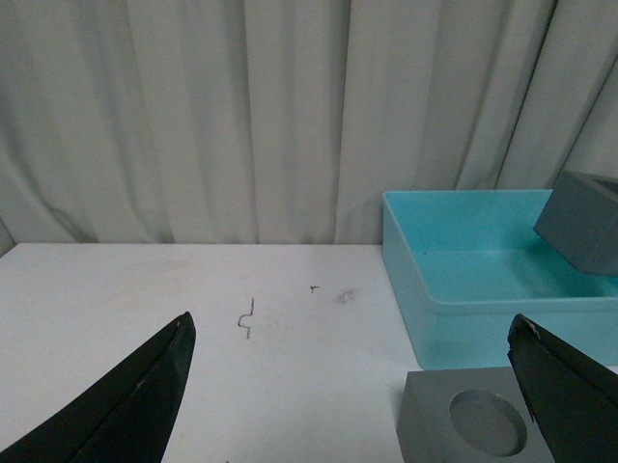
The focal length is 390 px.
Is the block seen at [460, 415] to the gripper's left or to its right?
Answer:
right
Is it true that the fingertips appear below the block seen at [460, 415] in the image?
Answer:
no
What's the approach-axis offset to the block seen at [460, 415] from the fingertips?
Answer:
96 millimetres
